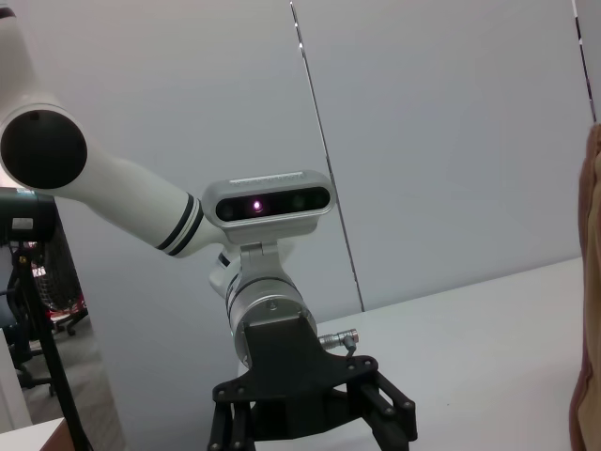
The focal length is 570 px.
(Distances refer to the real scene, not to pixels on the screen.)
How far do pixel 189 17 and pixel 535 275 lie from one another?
608mm

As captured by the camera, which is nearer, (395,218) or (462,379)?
(462,379)

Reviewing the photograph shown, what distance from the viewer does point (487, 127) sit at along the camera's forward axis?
0.817 meters

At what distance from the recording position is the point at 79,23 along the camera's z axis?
0.795 m

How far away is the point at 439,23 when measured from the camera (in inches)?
31.20

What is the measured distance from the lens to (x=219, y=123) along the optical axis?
2.685ft

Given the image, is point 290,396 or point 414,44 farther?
point 414,44

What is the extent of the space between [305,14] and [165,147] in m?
0.271

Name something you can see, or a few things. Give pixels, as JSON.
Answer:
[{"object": "bag", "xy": [590, 283]}]

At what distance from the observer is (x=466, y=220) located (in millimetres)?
834

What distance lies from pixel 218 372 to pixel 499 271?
0.446m

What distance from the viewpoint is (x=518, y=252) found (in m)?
0.842

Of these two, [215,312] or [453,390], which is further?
[215,312]

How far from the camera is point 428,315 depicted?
76.1 centimetres

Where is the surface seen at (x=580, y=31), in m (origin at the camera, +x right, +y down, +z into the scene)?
(0.377, -0.269, 0.790)

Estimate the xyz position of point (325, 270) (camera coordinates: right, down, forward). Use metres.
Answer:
(0.028, 0.064, 0.841)

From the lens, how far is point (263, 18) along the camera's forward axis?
31.27 inches

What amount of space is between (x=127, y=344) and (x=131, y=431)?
0.136m
